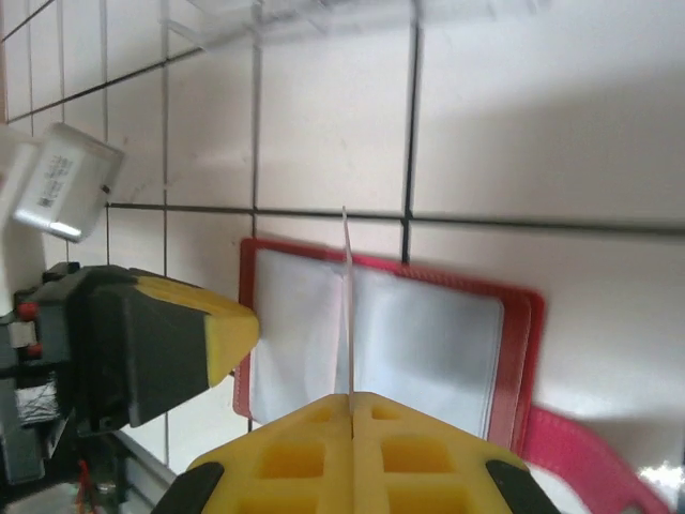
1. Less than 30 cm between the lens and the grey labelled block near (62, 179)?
yes
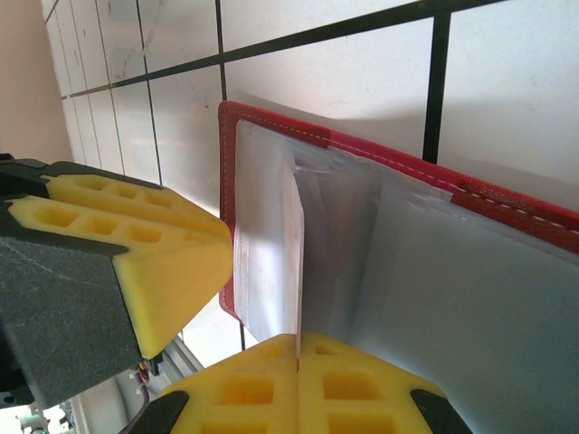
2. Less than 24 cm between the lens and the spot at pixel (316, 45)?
yes
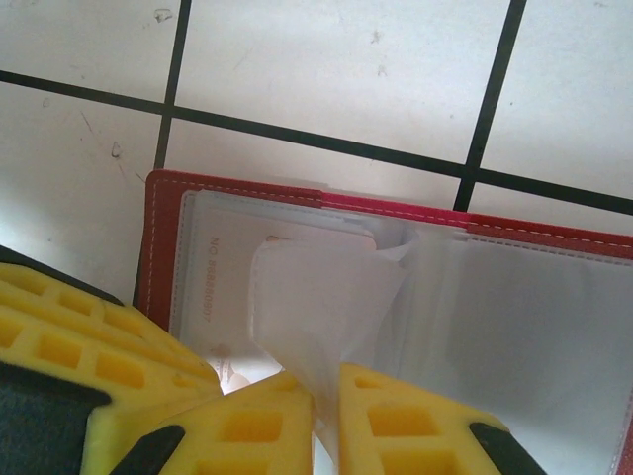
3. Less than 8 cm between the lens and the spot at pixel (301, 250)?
no
